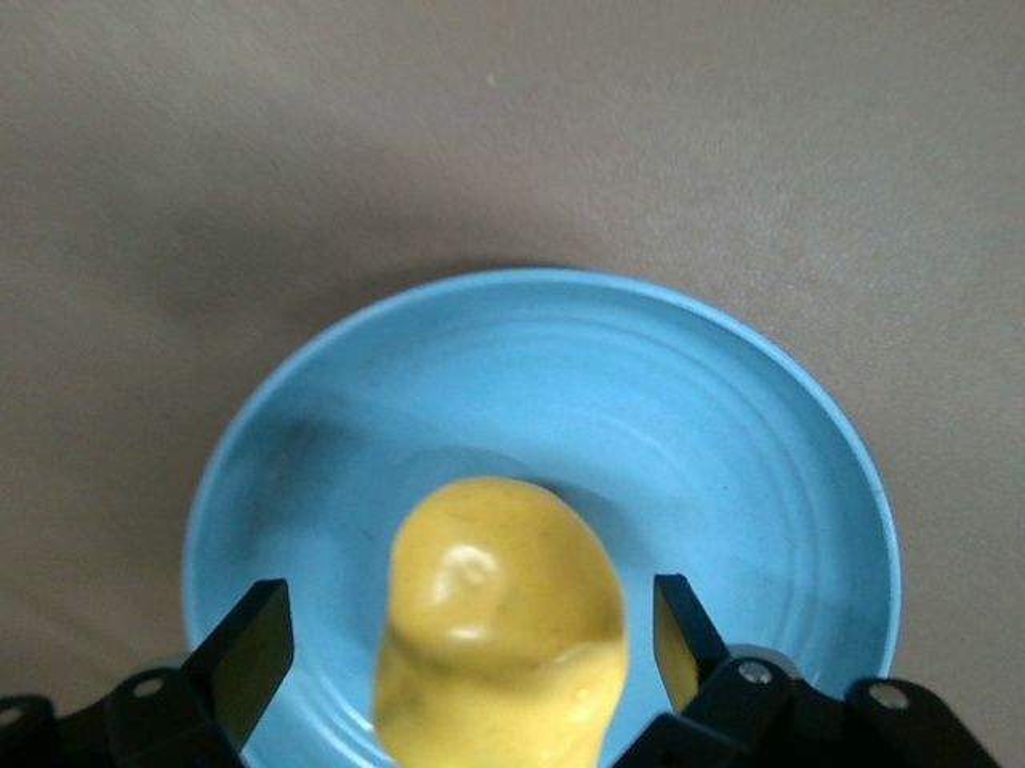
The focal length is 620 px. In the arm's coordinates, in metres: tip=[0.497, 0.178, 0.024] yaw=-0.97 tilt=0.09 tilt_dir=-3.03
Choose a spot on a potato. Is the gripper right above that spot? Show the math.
Potato: pixel (498, 615)
Going straight down, the gripper lands at: (475, 611)
Error right in the picture ≈ 0.008 m
Error up in the picture ≈ 0.013 m
Picture right, in the arm's axes = (cos(yaw), sin(yaw)) = (cos(-0.97), sin(-0.97)) = (0.565, -0.825)
Picture up, in the arm's axes = (-sin(yaw), cos(yaw)) = (0.825, 0.565)
Move = error right × picture right + error up × picture up = 0.008 × (0.565, -0.825) + 0.013 × (0.825, 0.565) = (0.015, 0.001) m
Goal = tip + move = (0.497, 0.178) + (0.015, 0.001) = (0.512, 0.179) m
Distance to move = √(0.015² + 0.001²) = 0.015 m
Lined up (within 0.02 m)? 0.015 < 0.02, so yes
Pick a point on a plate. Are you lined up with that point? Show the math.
Plate: pixel (691, 434)
Going straight down, the gripper lands at: (475, 611)
Error right in the picture ≈ 0.060 m
Error up in the picture ≈ 0.043 m
Picture right, in the arm's axes = (cos(yaw), sin(yaw)) = (cos(-0.97), sin(-0.97)) = (0.565, -0.825)
Picture up, in the arm's axes = (-sin(yaw), cos(yaw)) = (0.825, 0.565)
Move = error right × picture right + error up × picture up = 0.060 × (0.565, -0.825) + 0.043 × (0.825, 0.565) = (0.069, -0.025) m
Goal = tip + move = (0.497, 0.178) + (0.069, -0.025) = (0.566, 0.153) m
Distance to move = √(0.069² + (-0.025)²) = 0.073 m
Lined up (within 0.02 m)? 0.073 ≥ 0.02, so no
